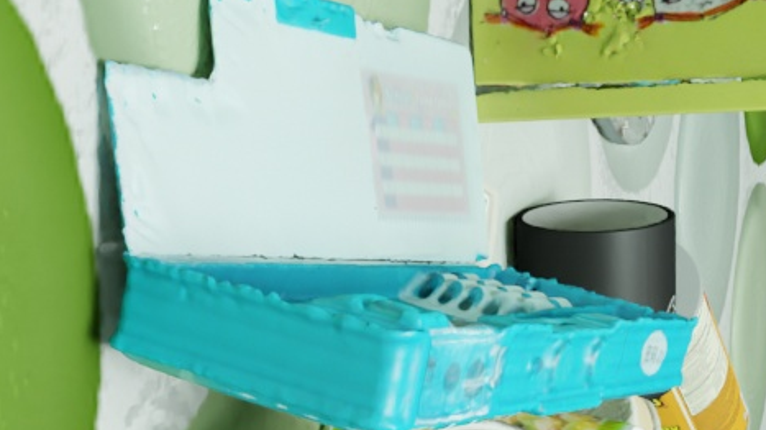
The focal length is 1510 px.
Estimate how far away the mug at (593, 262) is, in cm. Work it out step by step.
Endpoints: (508, 232), (678, 258)
True size ≈ 8.7 cm
Size in the image = √((678 − 508)² + (258 − 232)²) = 172 px
Distance = focal length × true size ÷ size in the image = 1510 × 8.7 ÷ 172 = 76.4 cm
